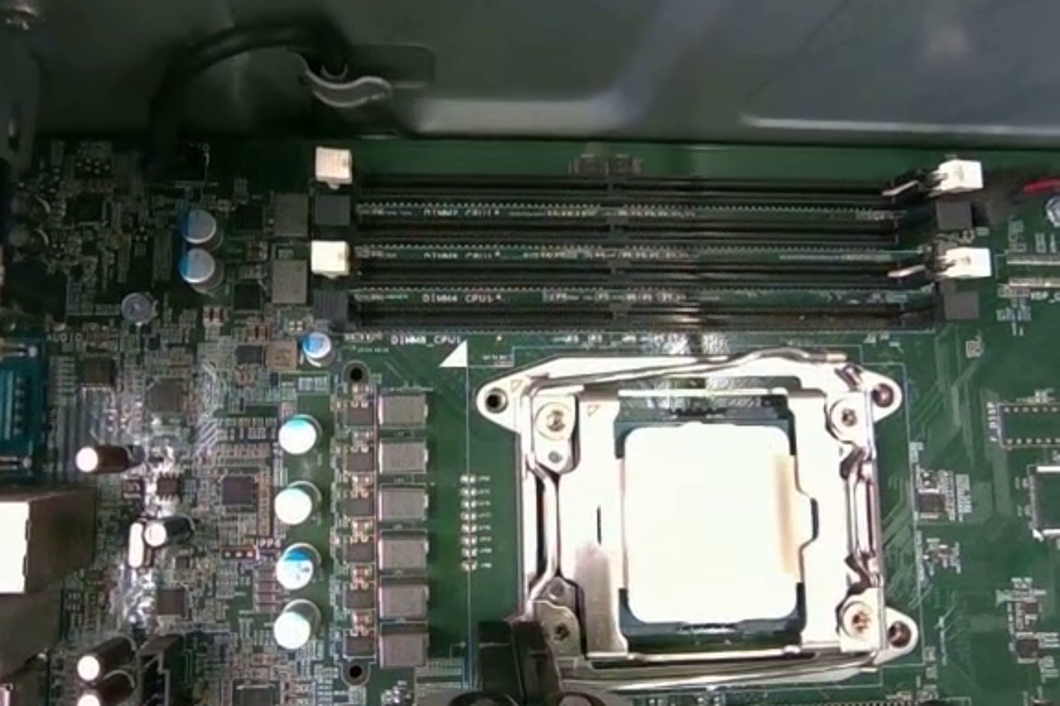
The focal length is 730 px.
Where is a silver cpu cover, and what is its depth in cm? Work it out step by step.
Pixel: (701, 502)
Edge pixels: (523, 526), (879, 512)
Apparent size = sqrt((879 - 523)^2 + (526 - 512)^2) = 356 px
Physical size: about 8.2 cm
Depth = focal length * physical size / apparent size = 730 * 8.2 / 356 = 16.8 cm
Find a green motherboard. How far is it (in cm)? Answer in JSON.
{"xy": [194, 378], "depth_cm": 16.6}
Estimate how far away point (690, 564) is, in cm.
16.0
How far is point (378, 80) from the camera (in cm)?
15.1
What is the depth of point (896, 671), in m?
0.169
